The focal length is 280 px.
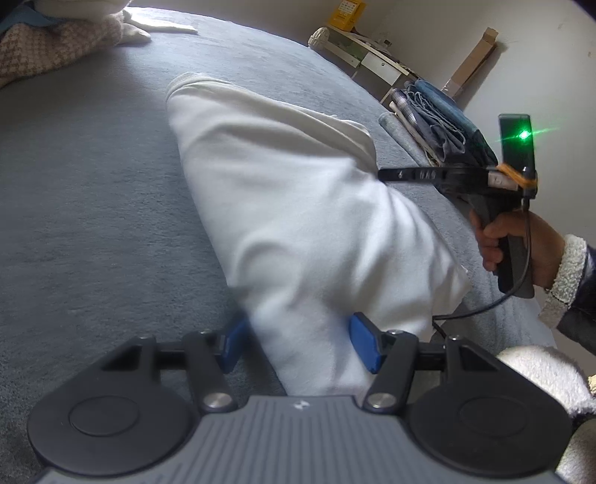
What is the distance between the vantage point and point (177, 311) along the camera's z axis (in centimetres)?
13.8

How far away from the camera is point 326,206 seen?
0.618ft

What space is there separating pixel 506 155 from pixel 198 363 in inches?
11.44

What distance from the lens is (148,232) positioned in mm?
154

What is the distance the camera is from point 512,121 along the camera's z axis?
180 mm

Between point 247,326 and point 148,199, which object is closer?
point 247,326

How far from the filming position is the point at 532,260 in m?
0.204

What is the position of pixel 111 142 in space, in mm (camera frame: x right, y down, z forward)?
(-155, -89, 174)

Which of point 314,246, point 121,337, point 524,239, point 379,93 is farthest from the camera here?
point 379,93

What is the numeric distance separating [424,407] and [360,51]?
185.8 cm

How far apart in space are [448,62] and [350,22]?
2.365ft

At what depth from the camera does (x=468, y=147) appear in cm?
44.2

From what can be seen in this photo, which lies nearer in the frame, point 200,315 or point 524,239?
point 200,315

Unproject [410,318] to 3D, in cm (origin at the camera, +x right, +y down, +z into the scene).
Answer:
(7.3, 4.6, 17.3)

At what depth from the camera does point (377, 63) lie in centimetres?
130.7

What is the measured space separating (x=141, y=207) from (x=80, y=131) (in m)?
0.111

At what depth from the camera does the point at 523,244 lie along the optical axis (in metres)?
0.205

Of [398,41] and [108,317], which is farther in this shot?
[398,41]

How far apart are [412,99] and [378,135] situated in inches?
5.42

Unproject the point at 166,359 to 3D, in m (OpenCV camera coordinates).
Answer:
(-0.047, 0.038, 0.082)

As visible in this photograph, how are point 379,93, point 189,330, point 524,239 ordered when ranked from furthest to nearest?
1. point 379,93
2. point 524,239
3. point 189,330

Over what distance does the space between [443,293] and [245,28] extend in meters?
1.040

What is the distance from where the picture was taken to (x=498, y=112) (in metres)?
1.265
